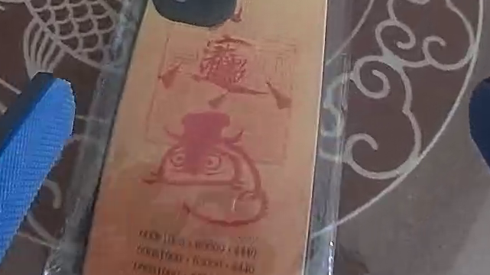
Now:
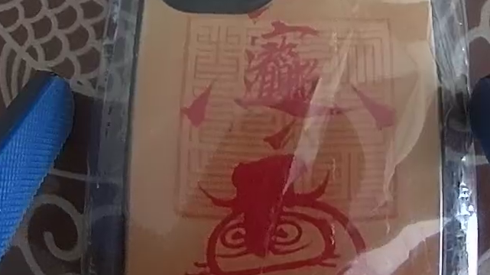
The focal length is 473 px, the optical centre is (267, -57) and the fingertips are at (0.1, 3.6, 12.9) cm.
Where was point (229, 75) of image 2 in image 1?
[191, 61]
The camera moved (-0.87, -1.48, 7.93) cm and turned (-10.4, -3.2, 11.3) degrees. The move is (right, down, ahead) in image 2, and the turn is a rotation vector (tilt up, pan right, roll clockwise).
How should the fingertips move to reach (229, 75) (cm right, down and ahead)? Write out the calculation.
Same point in image 1: (191, 61)
Lens distortion: small
Without the rotation = (191, 61) rotated by (10.4, 3.2, -11.3) degrees = (235, -18)
Disparity in y = -18 − 75 = -93 px
Pixels from centre = -18 − (-57) = 39 px
Depth = (focal length × move down − pixels from centre × move ahead) ÷ disparity = (473 × (-1.48) − 39 × 7.93) ÷ (-93) = (-700.04 − 309.27) ÷ (-93) = -1009.31 ÷ (-93) = 10.9 cm
Right of the camera ≈ -0.9 cm
Down from the camera ≈ 3.2 cm
Offset = (right, down, depth) − fingertips = (-0.9, 3.2, 10.9) − (0.1, 3.6, 12.9) = (-1.0, -0.4, -2.0) cm
Is that point where the fingertips would close? yes
